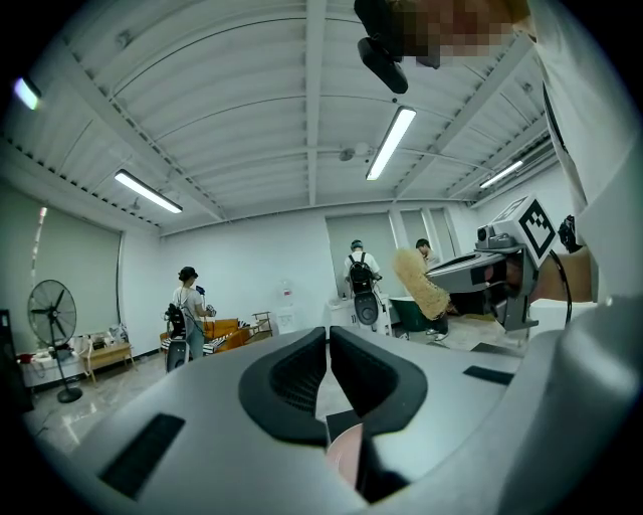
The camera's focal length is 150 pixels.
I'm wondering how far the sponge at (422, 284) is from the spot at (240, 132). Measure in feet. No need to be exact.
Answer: That's roughly 6 feet.
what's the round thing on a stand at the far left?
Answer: It's a black pedestal fan.
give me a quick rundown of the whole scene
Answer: Fisheye view from a gripper in a white room with a beamed ceiling and strip lights, with dark jaws in the foreground. Another gripper device on the right is by a tan sponge, and a few people wearing caps are standing in the background. There's also a fan and a low wooden bench on the left.
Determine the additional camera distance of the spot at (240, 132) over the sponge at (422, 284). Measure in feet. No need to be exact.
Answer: Approximately 4 feet.
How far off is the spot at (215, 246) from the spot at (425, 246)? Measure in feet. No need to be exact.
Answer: About 12 feet apart.
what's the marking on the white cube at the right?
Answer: black and white square fiducial pattern
